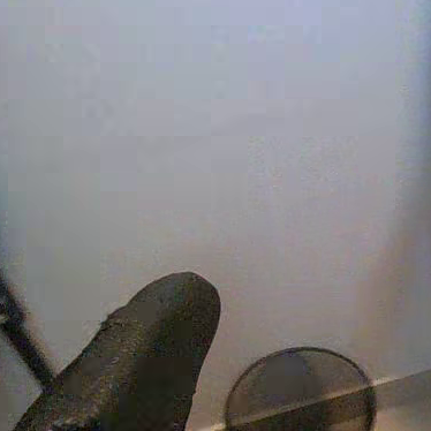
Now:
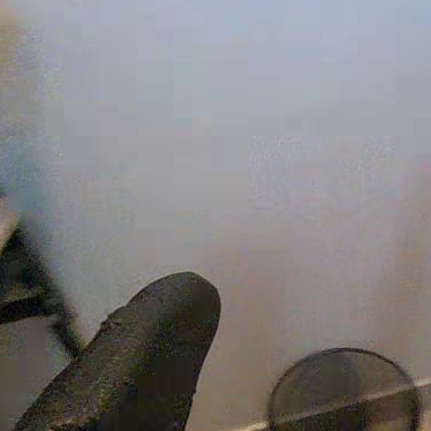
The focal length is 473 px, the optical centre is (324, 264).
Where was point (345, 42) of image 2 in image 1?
[295, 46]
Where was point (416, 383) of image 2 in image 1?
[375, 381]
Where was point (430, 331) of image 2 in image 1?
[388, 330]
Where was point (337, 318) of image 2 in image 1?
[295, 318]
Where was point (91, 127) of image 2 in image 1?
[42, 125]
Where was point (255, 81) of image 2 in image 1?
[207, 82]
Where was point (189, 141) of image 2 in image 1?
[142, 141]
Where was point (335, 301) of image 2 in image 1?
[293, 300]
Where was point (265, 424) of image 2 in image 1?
[225, 425]
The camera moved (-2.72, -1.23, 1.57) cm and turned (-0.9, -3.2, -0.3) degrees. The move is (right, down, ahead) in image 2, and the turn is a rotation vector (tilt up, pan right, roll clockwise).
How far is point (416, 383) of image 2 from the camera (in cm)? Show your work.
In image 1: (375, 381)
Lens distortion: small
Without the rotation = (375, 381) rotated by (0.9, 3.2, 0.3) degrees = (401, 374)
Parallax in x = 401 - 416 = -15 px
Pixels from centre = 401 - 324 = 77 px
Depth = (focal length × move right - pixels from centre × move ahead) / parallax = (473 × (-2.72) - 77 × 1.57) / (-15) = (-1286.56 - 120.89) / (-15) = -1407.45 / (-15) = 93.8 cm
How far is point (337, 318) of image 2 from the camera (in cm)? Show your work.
In image 1: (295, 318)
Lens distortion: small
Without the rotation = (295, 318) rotated by (0.9, 3.2, 0.3) degrees = (321, 310)
Parallax in x = 321 - 337 = -16 px
Pixels from centre = 321 - 324 = -3 px
Depth = (focal length × move right - pixels from centre × move ahead) / parallax = (473 × (-2.72) - (-3) × 1.57) / (-16) = (-1286.56 - (-4.71)) / (-16) = -1281.85 / (-16) = 80.1 cm
